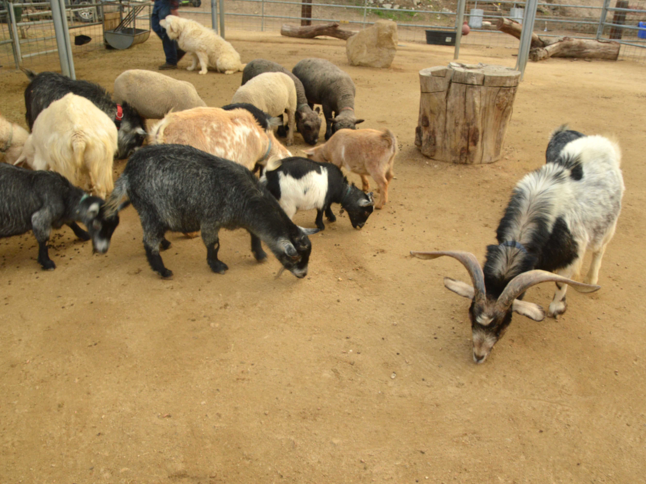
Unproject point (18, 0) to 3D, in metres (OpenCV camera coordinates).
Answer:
(-8.36, -6.65, 13.23)

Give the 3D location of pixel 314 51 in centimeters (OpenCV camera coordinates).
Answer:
(-25, -565, 1424)

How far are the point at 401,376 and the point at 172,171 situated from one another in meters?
2.44

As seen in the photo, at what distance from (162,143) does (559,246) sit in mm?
3547

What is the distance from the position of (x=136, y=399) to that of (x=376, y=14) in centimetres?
2319

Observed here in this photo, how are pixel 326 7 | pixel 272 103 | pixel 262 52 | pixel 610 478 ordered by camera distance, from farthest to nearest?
pixel 326 7, pixel 262 52, pixel 272 103, pixel 610 478

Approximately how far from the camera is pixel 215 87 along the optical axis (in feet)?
32.1

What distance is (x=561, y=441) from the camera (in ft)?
8.88

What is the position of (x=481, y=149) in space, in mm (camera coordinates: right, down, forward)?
(2137, -1242, 6444)

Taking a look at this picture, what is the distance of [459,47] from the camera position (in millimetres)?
14343

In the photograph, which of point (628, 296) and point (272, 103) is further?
point (272, 103)

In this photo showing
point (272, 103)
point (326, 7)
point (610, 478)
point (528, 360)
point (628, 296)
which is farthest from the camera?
point (326, 7)

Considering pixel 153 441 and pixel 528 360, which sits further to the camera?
pixel 528 360

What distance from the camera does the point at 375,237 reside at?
16.0 ft

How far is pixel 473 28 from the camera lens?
18.9 metres

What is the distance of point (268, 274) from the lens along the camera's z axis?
4.25 metres

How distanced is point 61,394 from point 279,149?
11.6ft

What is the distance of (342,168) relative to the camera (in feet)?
20.4

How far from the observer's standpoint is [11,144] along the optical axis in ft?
18.3

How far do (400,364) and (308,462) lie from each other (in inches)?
38.7

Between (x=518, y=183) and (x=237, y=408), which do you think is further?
(x=518, y=183)

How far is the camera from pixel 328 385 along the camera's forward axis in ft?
9.97

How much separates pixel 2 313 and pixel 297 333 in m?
2.22
